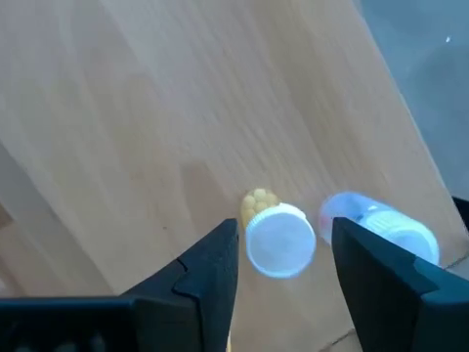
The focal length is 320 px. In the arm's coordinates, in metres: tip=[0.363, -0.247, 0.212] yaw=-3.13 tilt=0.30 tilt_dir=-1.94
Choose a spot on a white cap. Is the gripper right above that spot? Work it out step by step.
White cap: pixel (280, 241)
Where the gripper would land: (287, 225)
Gap right in the picture ≈ -0.003 m
Gap up in the picture ≈ -0.005 m
Picture right, in the arm's axes = (cos(yaw), sin(yaw)) = (cos(-3.13), sin(-3.13)) = (-1.000, -0.012)
Picture up, in the arm's axes = (-sin(yaw), cos(yaw)) = (0.012, -1.000)
Move = gap right × picture right + gap up × picture up = -0.003 × (-1.000, -0.012) + (-0.005) × (0.012, -1.000) = (0.003, 0.005) m
Goal = tip + move = (0.363, -0.247) + (0.003, 0.005) = (0.366, -0.242) m
Length of the move = √(0.003² + 0.005²) = 0.006 m
Lined up (within 0.02 m)? 0.006 < 0.02, so yes
